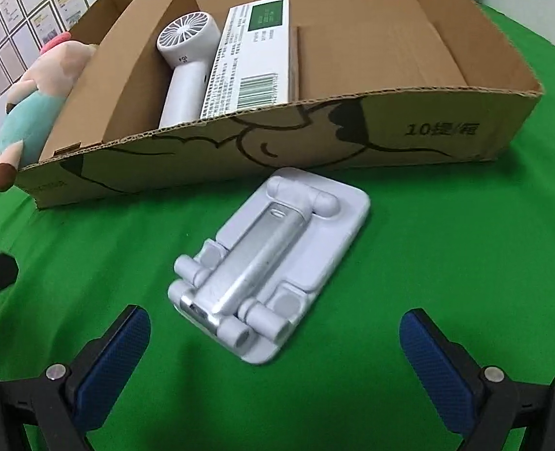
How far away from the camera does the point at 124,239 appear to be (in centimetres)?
18.6

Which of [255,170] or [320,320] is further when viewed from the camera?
[255,170]

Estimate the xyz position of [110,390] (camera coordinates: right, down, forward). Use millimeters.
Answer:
(-52, 52, 71)

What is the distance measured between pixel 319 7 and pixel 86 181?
296mm

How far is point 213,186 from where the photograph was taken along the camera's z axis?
0.637ft

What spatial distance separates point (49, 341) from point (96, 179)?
12.5 cm

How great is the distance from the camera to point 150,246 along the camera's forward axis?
7.03 inches

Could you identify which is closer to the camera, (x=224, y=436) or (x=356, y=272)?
(x=224, y=436)

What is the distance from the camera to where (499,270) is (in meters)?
0.125

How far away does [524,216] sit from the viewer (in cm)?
13.7

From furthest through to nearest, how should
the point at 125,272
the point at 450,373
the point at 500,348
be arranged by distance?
the point at 125,272
the point at 500,348
the point at 450,373

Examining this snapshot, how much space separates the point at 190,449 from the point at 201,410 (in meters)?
0.022

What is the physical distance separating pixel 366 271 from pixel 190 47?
208mm

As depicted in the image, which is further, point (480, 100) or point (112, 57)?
point (112, 57)

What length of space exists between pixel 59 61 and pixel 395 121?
286 millimetres

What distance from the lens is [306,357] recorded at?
4.92 inches

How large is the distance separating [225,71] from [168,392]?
206 millimetres

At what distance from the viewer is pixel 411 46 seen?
218 millimetres

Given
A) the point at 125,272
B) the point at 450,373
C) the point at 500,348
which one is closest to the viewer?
the point at 450,373

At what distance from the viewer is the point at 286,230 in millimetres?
140

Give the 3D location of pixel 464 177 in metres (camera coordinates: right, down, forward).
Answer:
(0.120, -0.030, 0.161)

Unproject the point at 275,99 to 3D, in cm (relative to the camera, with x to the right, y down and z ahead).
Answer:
(-0.1, -7.7, 16.9)

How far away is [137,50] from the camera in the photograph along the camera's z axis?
196mm
